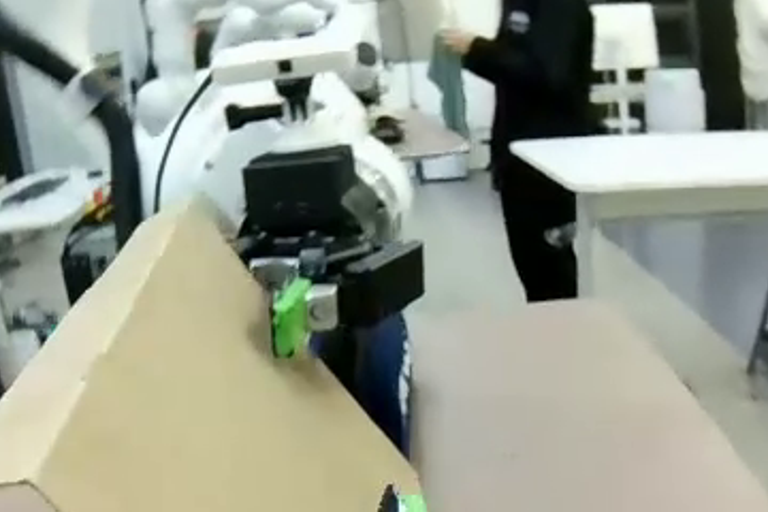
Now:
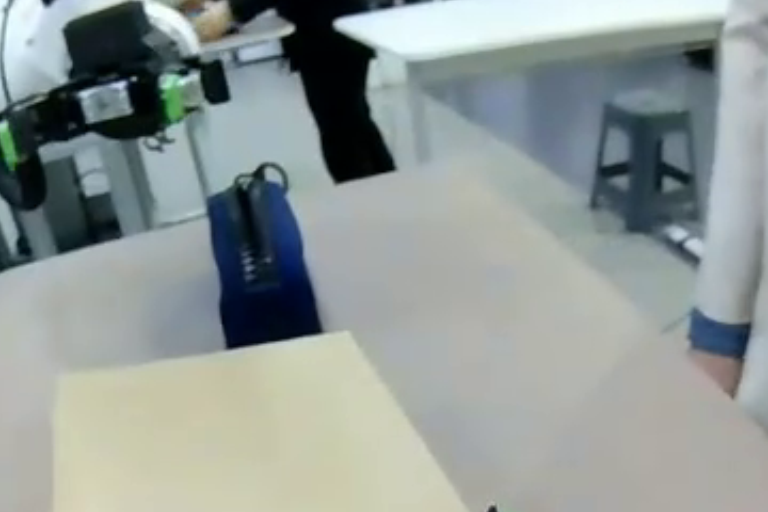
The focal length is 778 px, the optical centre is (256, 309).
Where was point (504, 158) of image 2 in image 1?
[670, 311]
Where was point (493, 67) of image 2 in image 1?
[665, 207]
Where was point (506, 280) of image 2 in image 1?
[629, 434]
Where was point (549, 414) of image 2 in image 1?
out of view
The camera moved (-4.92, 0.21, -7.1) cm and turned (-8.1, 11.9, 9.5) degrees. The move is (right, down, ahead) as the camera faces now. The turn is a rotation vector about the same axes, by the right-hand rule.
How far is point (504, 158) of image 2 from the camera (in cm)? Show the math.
Same point in image 1: (670, 311)
Lens distortion: too large to triangulate
Depth by eye ~ 311.0 cm
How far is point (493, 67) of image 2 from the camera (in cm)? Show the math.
Same point in image 1: (665, 207)
Lens distortion: too large to triangulate
Depth by eye ~ 153.4 cm
